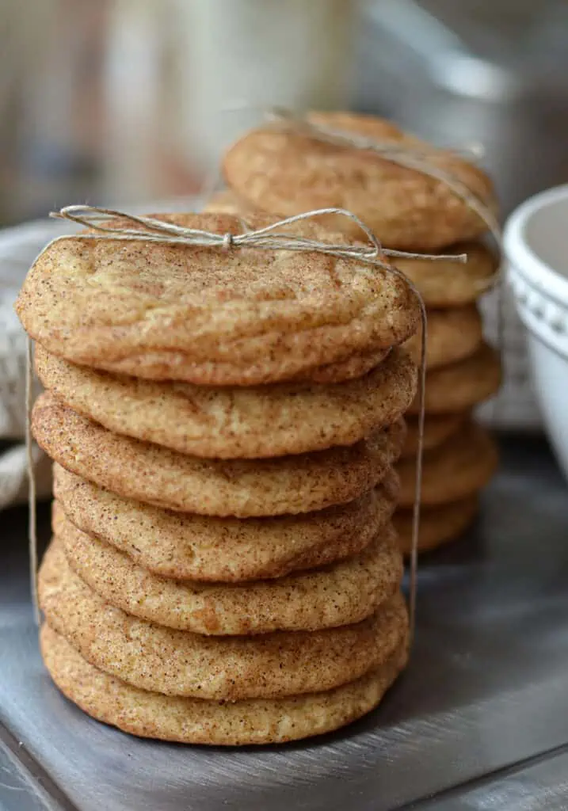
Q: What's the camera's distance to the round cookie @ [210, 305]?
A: 0.348 m
